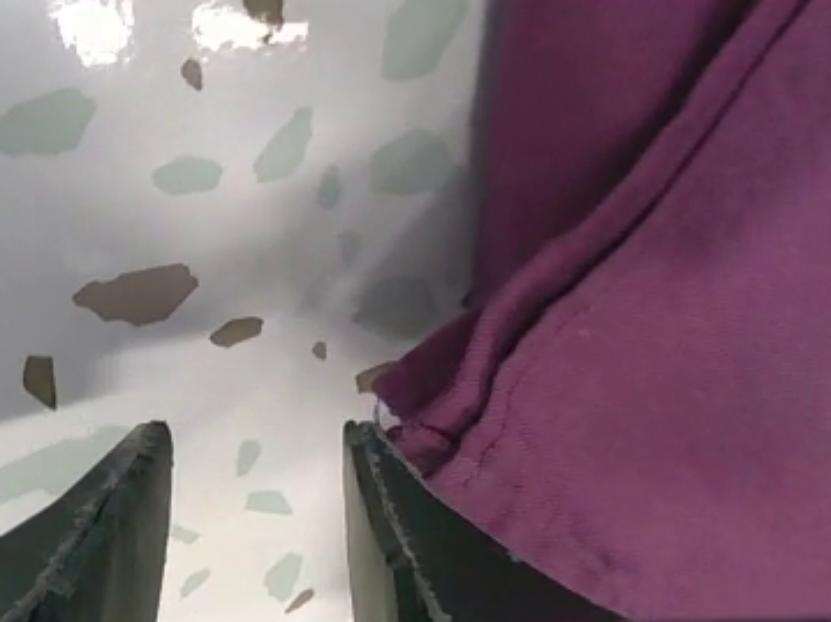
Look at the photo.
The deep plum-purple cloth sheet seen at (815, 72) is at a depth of 6.5 inches.
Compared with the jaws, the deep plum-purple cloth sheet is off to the right.
